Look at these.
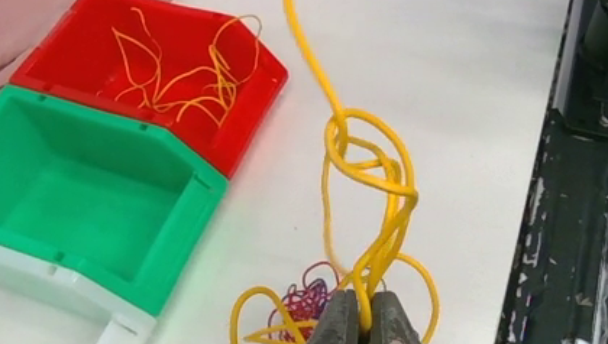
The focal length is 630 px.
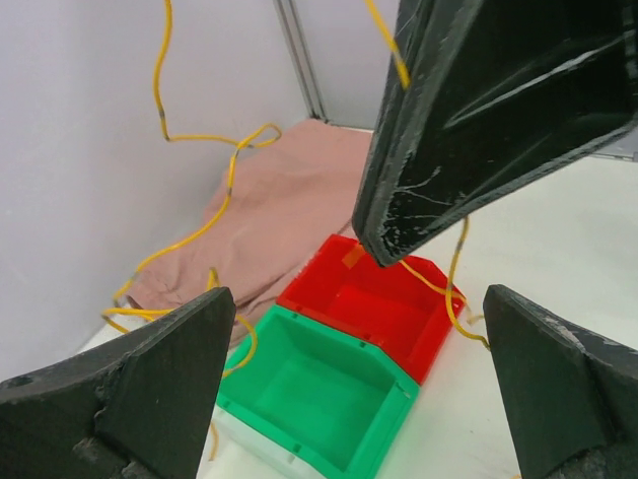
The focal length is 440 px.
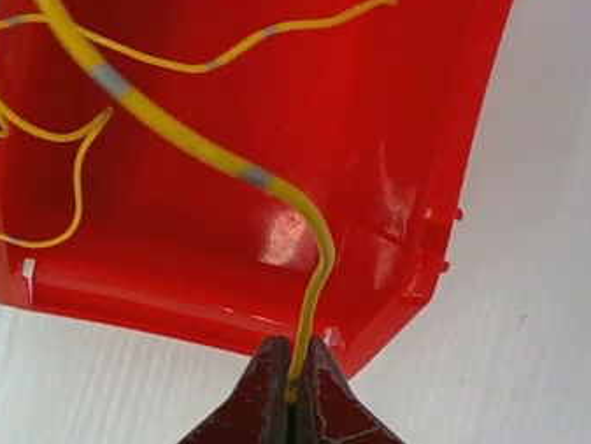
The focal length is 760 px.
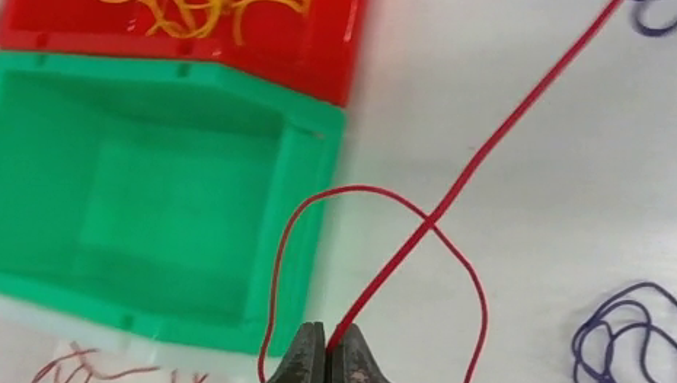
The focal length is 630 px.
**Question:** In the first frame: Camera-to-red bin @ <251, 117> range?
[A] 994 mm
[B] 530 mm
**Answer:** B

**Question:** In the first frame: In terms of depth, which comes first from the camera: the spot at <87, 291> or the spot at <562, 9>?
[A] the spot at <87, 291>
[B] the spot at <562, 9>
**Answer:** A

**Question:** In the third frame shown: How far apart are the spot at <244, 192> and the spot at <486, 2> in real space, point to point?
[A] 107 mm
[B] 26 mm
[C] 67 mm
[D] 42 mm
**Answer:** A

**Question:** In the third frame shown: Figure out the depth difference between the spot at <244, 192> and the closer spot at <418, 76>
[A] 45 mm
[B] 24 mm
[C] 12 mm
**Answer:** A

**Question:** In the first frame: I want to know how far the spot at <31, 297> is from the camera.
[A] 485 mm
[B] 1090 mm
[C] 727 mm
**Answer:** A

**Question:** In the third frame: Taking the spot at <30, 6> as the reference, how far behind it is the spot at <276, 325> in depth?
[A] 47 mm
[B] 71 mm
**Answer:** A

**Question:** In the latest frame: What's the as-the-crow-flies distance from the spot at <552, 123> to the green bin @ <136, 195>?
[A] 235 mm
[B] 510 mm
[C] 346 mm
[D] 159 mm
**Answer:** A

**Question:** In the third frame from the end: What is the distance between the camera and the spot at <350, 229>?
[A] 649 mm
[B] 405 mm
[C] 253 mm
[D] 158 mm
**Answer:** A

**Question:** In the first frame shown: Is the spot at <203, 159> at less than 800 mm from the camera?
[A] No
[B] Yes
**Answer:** B

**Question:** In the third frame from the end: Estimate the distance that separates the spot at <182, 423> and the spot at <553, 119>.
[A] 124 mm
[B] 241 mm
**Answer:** A

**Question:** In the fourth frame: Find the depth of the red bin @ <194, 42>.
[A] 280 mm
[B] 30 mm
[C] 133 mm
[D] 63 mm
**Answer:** A

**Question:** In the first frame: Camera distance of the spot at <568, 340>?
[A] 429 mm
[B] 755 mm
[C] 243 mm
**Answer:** A

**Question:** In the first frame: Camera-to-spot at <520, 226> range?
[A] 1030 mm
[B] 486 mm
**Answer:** B

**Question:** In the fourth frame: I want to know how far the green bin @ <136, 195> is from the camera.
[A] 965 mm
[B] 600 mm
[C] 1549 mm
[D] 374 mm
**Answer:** D

